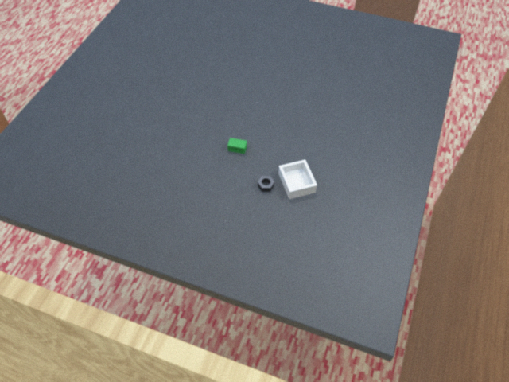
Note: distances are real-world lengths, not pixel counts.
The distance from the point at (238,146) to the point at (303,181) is 17.5 centimeters.
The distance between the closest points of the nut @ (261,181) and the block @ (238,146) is 8.7 centimeters.
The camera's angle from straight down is 35 deg.
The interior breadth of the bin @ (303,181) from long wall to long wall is 5.3 centimeters.
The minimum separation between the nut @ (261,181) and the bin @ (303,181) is 2.1 centimeters.
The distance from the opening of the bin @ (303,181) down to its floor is 2.4 centimeters.
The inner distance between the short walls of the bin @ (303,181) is 6.4 centimeters.
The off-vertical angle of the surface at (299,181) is 90 deg.
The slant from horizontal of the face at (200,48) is 0 deg.
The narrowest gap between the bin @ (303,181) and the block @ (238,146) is 9.7 centimeters.
